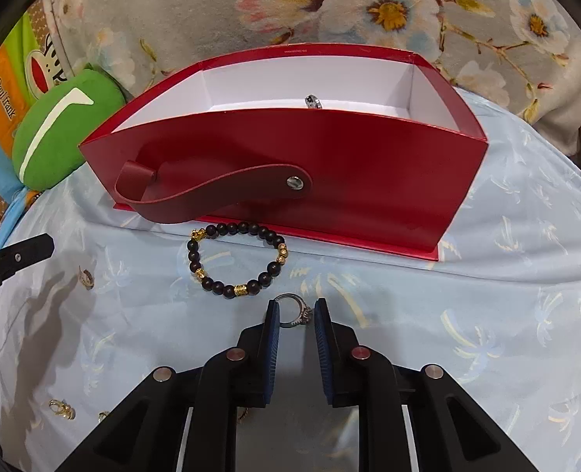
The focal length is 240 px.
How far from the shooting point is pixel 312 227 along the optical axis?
0.160 m

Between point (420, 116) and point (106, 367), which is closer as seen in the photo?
point (106, 367)

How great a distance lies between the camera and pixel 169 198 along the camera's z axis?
12.4 cm

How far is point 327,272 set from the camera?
0.454ft

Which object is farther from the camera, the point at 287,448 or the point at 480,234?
the point at 480,234

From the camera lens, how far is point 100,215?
22.2 centimetres

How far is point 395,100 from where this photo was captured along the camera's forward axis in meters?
0.272

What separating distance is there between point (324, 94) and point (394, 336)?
1.039 feet

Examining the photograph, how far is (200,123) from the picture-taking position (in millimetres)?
115

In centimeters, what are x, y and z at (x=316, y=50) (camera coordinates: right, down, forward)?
(3.2, -24.7, 24.8)

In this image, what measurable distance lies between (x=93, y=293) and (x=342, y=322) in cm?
19.4

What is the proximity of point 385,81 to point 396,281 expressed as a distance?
0.272 meters

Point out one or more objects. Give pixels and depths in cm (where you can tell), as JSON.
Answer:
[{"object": "silver ring", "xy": [296, 310]}, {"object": "box", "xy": [333, 174], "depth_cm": 12.1}]

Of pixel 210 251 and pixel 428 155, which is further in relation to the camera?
pixel 210 251

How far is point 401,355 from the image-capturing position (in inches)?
4.13

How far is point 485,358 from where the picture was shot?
9.2cm

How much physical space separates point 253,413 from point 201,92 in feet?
1.355

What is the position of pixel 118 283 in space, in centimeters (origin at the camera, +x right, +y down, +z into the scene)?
(-13.6, 3.6, 15.3)
